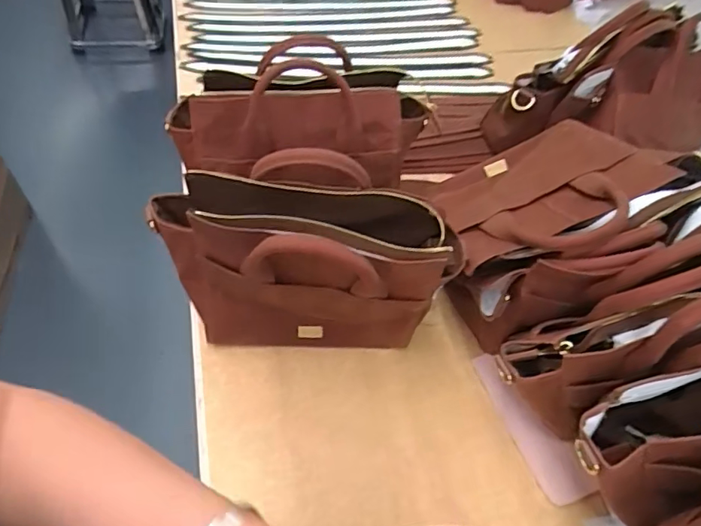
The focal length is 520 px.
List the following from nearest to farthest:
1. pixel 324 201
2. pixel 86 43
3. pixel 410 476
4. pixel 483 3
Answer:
pixel 324 201
pixel 410 476
pixel 483 3
pixel 86 43

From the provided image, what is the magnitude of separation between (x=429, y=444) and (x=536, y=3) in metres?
1.00

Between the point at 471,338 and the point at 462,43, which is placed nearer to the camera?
the point at 471,338

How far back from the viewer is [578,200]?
53.7cm

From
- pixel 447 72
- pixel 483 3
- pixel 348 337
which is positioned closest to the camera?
pixel 348 337

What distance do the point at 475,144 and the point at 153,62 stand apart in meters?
1.72

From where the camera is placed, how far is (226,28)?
99.8 centimetres

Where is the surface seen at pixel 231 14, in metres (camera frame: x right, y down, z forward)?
(-0.236, -0.492, 1.038)

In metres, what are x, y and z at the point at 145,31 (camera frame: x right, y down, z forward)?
(-0.812, -0.917, 2.076)

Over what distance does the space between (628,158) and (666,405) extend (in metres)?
0.25

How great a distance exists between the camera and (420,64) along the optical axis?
979 millimetres

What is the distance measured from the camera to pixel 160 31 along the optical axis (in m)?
2.14

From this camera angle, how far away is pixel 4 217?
150.6 cm

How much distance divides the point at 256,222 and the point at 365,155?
0.21 metres

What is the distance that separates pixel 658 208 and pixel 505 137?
0.32 metres

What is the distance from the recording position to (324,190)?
1.602 feet

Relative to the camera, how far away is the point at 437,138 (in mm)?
838

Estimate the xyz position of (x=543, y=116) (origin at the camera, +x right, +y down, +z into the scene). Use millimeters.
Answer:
(257, -196, 697)

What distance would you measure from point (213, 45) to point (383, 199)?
0.64 metres

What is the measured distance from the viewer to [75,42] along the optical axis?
2008 millimetres

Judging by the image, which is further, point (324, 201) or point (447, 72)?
point (447, 72)

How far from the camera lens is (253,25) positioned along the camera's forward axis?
3.418ft

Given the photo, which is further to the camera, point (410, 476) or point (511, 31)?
point (511, 31)
